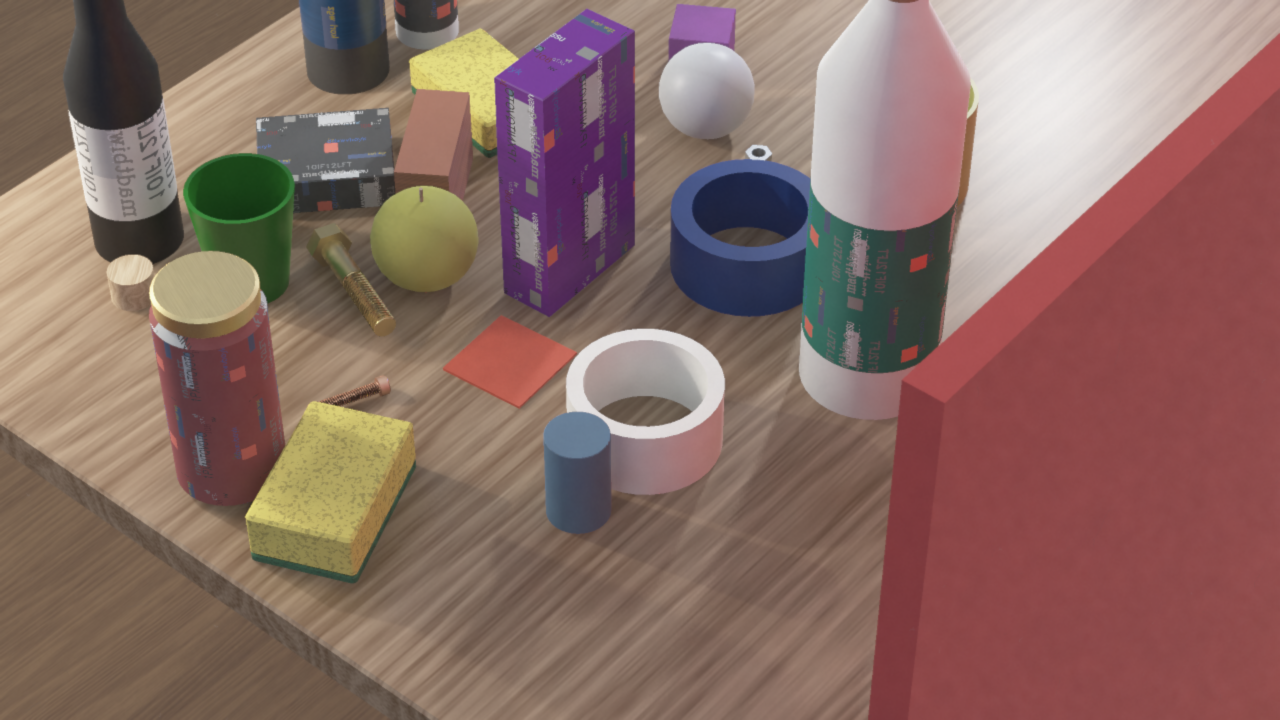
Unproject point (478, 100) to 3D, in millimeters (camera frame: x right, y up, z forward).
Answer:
(-112, 180, 1788)

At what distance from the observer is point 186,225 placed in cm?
173.7

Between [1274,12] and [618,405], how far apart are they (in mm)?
643

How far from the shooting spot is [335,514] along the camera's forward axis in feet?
4.89

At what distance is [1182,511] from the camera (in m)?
1.30

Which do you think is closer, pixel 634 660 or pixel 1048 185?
pixel 634 660

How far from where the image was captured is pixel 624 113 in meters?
1.64

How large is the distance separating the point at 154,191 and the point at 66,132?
165.0cm

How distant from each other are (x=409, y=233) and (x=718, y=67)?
0.859ft

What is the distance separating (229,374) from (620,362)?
10.04 inches

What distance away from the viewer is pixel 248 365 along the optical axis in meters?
1.47

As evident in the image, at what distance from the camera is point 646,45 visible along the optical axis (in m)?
1.89

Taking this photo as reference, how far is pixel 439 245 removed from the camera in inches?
64.79

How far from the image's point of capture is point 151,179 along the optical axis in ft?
5.46

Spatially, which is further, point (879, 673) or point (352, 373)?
point (352, 373)

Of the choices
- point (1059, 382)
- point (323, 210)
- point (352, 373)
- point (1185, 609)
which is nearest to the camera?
point (1059, 382)

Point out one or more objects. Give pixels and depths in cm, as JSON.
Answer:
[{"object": "bolt", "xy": [361, 392], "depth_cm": 160.7}, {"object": "cylinder", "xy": [577, 472], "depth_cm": 149.6}]

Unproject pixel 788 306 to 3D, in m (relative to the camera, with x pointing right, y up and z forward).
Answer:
(0.097, 0.035, 1.674)
